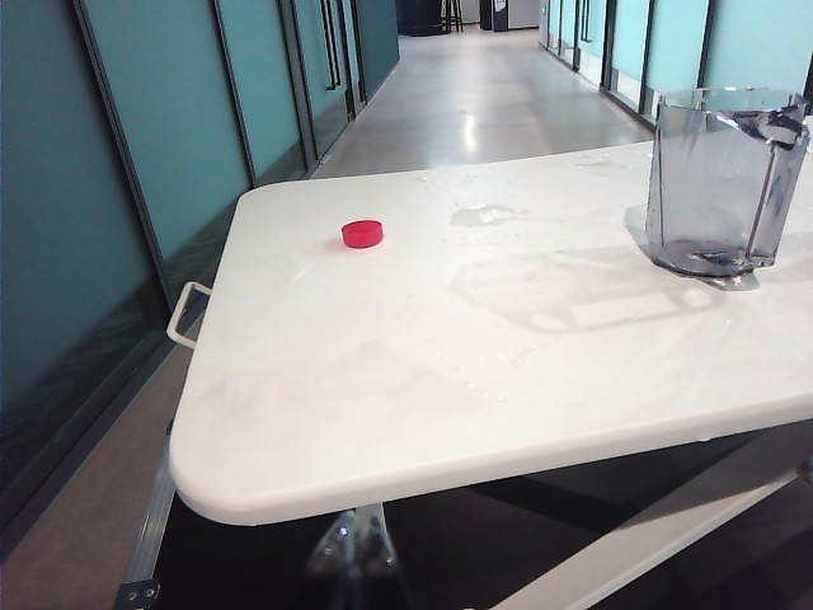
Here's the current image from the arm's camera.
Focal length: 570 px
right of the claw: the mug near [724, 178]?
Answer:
yes
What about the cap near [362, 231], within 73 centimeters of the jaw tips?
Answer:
yes
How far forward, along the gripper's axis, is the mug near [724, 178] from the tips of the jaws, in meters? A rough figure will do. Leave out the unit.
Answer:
0.25
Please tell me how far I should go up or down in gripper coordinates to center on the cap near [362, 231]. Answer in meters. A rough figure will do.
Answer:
down by 0.09
